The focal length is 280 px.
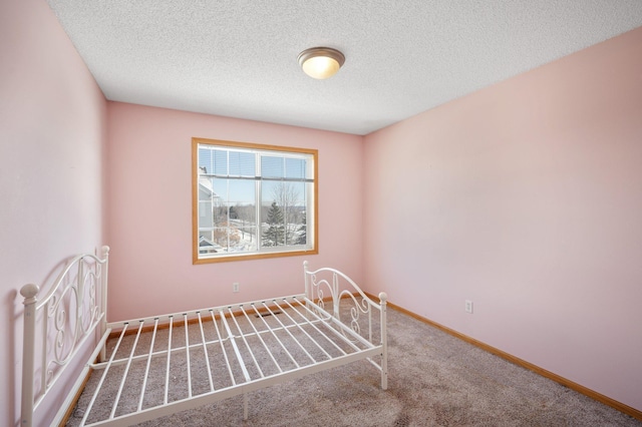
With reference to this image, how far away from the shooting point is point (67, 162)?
1.80m

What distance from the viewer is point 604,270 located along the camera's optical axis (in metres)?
1.88

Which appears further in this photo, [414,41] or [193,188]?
[193,188]

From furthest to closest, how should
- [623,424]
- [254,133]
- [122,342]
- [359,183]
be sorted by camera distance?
1. [359,183]
2. [254,133]
3. [122,342]
4. [623,424]

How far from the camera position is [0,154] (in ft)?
3.71

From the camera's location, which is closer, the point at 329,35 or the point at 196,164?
the point at 329,35

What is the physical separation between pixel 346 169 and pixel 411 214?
119cm

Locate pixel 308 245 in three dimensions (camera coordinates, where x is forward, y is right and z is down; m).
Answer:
(3.95, -0.18, 0.44)

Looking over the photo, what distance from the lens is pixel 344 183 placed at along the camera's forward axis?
161 inches

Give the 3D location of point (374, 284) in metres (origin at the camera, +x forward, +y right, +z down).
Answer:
(4.03, 0.77, 1.01)

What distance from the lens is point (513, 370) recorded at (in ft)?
7.36

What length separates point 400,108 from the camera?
3.11 m

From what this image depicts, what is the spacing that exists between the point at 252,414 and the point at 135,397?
2.80 feet

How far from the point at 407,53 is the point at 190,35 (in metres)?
1.46

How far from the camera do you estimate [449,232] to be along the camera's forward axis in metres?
2.93

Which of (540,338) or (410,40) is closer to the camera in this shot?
(410,40)

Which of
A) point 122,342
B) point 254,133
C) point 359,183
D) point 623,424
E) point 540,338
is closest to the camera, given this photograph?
point 623,424

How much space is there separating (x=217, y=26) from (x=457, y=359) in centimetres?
307

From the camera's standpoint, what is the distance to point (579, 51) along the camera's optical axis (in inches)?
77.9

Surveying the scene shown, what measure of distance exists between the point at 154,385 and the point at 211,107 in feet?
8.44

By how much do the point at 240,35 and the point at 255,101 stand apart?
42.8 inches

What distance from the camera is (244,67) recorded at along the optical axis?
2188mm

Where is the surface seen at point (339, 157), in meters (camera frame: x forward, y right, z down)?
(4.05, 0.27, -0.80)
